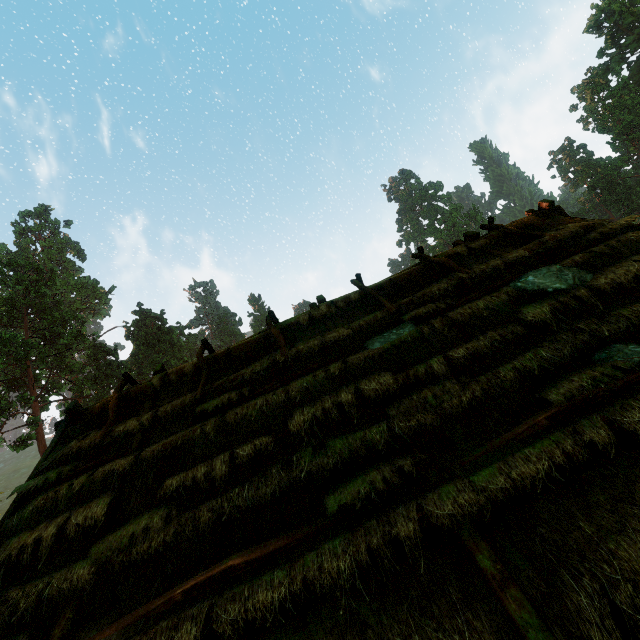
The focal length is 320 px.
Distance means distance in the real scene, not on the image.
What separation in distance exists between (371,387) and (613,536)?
267 centimetres

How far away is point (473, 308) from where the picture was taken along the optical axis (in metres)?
5.32

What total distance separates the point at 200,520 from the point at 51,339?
150 ft

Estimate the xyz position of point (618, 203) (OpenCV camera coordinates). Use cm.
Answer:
(5600, -2186, 6003)

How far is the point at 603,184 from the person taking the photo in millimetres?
61094

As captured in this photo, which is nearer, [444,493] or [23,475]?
[444,493]

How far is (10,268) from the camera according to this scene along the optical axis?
38625 mm

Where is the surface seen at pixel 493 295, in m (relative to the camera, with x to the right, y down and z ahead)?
(2.95, -0.42, 5.45)

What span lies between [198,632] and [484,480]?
2793 mm

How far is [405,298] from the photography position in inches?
264

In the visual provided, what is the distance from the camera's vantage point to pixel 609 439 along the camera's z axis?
114 inches

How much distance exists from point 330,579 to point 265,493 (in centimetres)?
126

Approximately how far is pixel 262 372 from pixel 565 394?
4.54m

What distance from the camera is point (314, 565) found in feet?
9.27

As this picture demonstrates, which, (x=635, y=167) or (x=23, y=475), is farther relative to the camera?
(x=23, y=475)

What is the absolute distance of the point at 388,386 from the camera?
447 centimetres

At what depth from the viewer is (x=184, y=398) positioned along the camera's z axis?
6.09 m

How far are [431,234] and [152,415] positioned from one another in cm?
7495

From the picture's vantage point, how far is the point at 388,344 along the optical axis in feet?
17.3

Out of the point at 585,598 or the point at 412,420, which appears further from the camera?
the point at 412,420

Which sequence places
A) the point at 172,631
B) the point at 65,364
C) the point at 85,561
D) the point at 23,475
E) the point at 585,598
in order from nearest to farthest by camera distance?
the point at 585,598 → the point at 172,631 → the point at 85,561 → the point at 65,364 → the point at 23,475

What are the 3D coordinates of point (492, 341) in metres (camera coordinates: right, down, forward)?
(2.56, 0.32, 4.76)

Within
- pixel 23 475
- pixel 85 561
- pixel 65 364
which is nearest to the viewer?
pixel 85 561
